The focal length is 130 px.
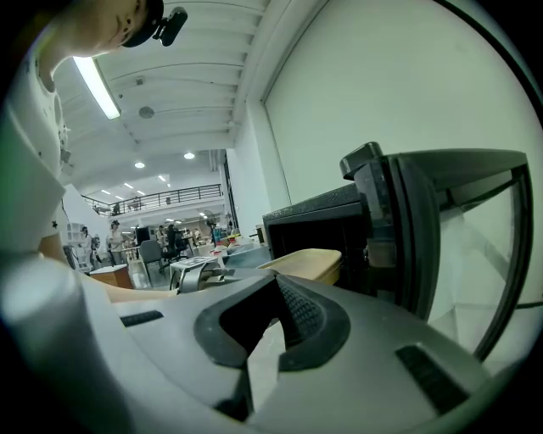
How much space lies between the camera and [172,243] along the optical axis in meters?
2.81

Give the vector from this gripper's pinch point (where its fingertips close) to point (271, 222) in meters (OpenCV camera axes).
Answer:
(0.001, -0.030, 0.257)

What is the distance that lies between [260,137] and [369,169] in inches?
60.40

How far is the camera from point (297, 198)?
122.1 cm

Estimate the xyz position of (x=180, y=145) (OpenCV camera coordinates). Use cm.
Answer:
(-181.0, -133.9, 198.2)

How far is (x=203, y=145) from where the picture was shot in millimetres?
2151

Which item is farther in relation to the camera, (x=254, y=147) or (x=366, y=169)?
(x=254, y=147)

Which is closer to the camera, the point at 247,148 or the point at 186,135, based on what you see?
the point at 247,148

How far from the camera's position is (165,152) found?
76.10 inches

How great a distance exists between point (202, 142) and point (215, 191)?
284.6 cm

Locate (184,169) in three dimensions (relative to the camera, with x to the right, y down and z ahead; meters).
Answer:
(-3.476, -1.768, 4.255)

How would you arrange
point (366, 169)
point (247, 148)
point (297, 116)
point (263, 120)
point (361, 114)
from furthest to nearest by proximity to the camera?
point (247, 148) > point (263, 120) > point (297, 116) > point (361, 114) > point (366, 169)

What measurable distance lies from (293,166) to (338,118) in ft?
1.98

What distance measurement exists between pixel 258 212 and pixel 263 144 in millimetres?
828

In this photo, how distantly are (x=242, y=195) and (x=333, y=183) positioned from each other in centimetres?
186.1

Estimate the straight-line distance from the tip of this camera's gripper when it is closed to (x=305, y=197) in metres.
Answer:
1.06

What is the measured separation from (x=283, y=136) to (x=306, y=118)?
0.36 meters

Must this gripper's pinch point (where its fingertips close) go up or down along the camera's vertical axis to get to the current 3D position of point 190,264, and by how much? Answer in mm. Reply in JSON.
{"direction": "down", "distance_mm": 30}

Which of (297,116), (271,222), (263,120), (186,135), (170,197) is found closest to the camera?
(271,222)

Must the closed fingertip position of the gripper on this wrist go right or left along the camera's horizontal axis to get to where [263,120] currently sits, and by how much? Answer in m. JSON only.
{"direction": "left", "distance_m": 0.121}

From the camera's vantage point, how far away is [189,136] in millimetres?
2027

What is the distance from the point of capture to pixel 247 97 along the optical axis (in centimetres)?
134.2

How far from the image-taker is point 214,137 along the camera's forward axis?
87.19 inches

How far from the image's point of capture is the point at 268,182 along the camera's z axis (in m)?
1.30

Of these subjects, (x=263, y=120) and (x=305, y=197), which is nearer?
(x=305, y=197)

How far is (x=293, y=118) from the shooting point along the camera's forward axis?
1016mm

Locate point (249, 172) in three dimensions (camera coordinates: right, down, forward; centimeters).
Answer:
(-33.3, -58.3, 171.3)
